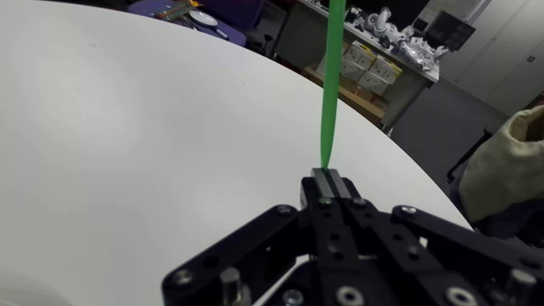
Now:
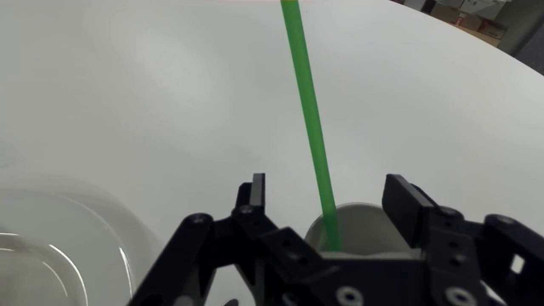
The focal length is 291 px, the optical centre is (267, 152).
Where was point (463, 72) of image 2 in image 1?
[363, 155]
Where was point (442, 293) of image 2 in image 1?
on the gripper
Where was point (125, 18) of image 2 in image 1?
[62, 71]
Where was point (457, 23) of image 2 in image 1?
[355, 93]
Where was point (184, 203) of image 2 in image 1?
[133, 291]
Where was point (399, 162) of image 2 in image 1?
hidden
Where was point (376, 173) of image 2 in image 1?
hidden
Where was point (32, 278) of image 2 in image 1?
out of view
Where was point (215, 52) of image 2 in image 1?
[160, 120]
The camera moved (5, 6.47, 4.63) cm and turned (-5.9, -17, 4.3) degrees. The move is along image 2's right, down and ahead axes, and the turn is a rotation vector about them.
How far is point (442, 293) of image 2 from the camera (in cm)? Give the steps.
Same point in image 1: it moves with the camera, so can't triangulate
Estimated depth ~ 7.1 cm
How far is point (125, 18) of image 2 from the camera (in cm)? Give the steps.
Same point in image 1: (62, 71)
Lens distortion: small
With the camera's turn undone = (62, 71) rotated by (5.9, 17, -4.3) degrees = (162, 63)
Disparity in y = 63 - 18 = 45 px
Pixels from centre = 63 - 152 = -89 px
Depth = (focal length * move down - pixels from centre * move ahead) / disparity = (291 * 6.47 - (-89) * 4.63) / 45 = (1882.77 - (-412.07)) / 45 = 2294.84 / 45 = 51.0 cm
